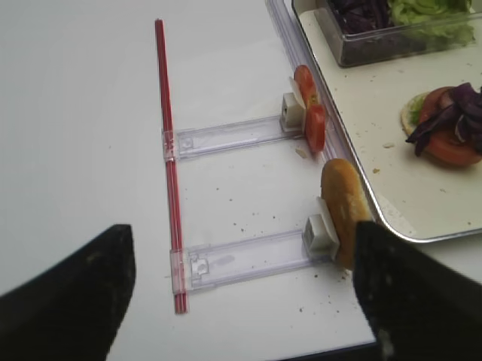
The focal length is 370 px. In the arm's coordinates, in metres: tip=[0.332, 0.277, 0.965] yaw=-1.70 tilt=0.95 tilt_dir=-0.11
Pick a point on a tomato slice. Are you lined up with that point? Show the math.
Tomato slice: pixel (315, 114)
Spot straight below the gripper: (248, 340)
Gap right in the image ≈ 0.067 m
Gap up in the image ≈ 0.185 m
Image right, in the arm's axes = (cos(yaw), sin(yaw)) = (cos(-1.70), sin(-1.70)) = (-0.129, -0.992)
Image up, in the arm's axes = (-sin(yaw), cos(yaw)) = (0.992, -0.129)
Move = gap right * image right + gap up * image up = 0.067 * (-0.129, -0.992) + 0.185 * (0.992, -0.129) = (0.175, -0.090) m
New position = tip + move = (0.332, 0.277) + (0.175, -0.090) = (0.507, 0.187) m
Length of the move = sqrt(0.175^2 + (-0.090)^2) = 0.197 m
Lined up (within 0.02 m)? 0.197 >= 0.02, so no
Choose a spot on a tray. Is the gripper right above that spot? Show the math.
Tray: pixel (427, 202)
Spot straight below the gripper: (248, 340)
Gap right in the image ≈ 0.171 m
Gap up in the image ≈ 0.115 m
Image right, in the arm's axes = (cos(yaw), sin(yaw)) = (cos(-1.70), sin(-1.70)) = (-0.129, -0.992)
Image up, in the arm's axes = (-sin(yaw), cos(yaw)) = (0.992, -0.129)
Move = gap right * image right + gap up * image up = 0.171 * (-0.129, -0.992) + 0.115 * (0.992, -0.129) = (0.092, -0.184) m
New position = tip + move = (0.332, 0.277) + (0.092, -0.184) = (0.424, 0.093) m
Length of the move = sqrt(0.092^2 + (-0.184)^2) = 0.206 m
Lined up (within 0.02 m)? 0.206 >= 0.02, so no
